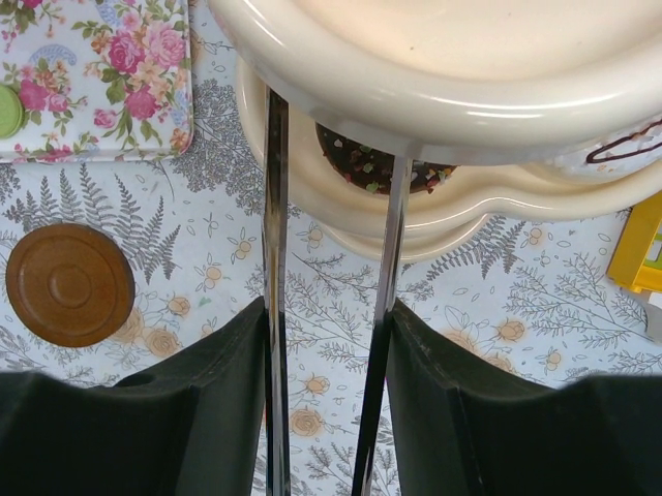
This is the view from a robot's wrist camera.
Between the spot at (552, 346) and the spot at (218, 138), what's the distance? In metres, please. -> 0.328 m
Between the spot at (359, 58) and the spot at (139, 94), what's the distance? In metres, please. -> 0.319 m
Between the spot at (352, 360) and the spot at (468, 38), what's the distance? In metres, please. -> 0.313 m
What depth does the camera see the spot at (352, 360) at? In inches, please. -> 13.9 in
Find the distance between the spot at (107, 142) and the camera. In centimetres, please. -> 33.3 cm
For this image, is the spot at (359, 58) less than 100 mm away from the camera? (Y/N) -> Y
